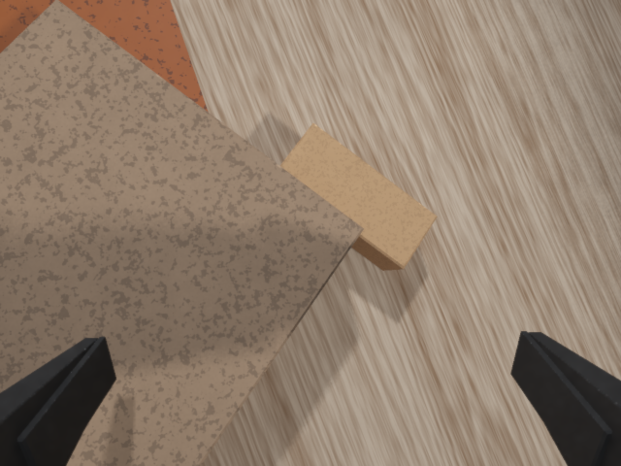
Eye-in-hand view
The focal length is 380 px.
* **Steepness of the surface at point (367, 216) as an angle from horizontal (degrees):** 0°
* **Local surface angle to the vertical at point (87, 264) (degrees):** 90°
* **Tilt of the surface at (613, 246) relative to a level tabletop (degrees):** 0°
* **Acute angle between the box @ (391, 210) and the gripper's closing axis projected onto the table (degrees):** 36°
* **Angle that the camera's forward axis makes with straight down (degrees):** 11°
